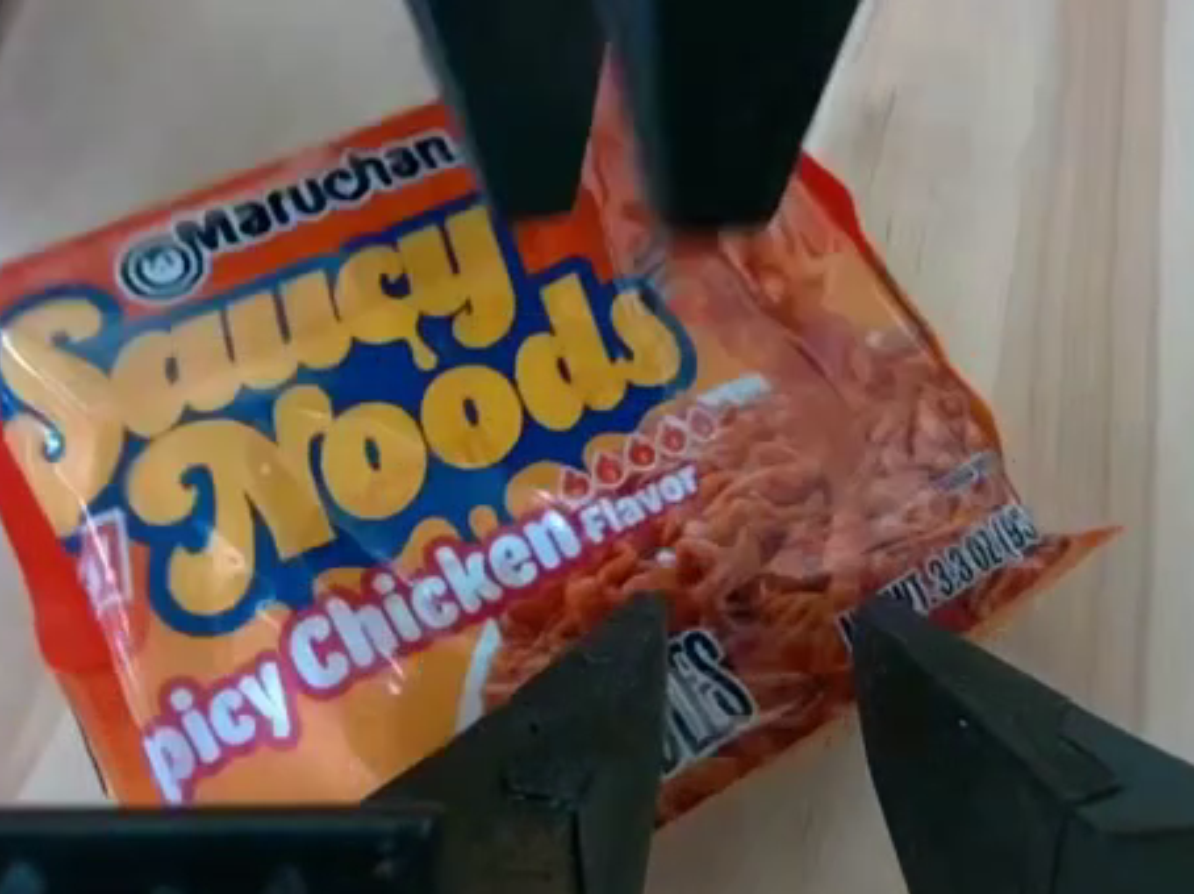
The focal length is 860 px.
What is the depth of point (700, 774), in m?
0.107
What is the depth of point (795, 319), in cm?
12.4
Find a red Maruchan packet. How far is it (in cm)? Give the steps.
Position in the image: (380, 424)
Opposite edges: (43, 649), (921, 323)
Span in pixels = sqrt((921 - 43)^2 + (649 - 323)^2) = 937 px
Physical span ≈ 12.5 cm
Depth = focal length * physical span / span in pixels = 860 * 12.5 / 937 = 11.5 cm
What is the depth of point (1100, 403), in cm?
16.2
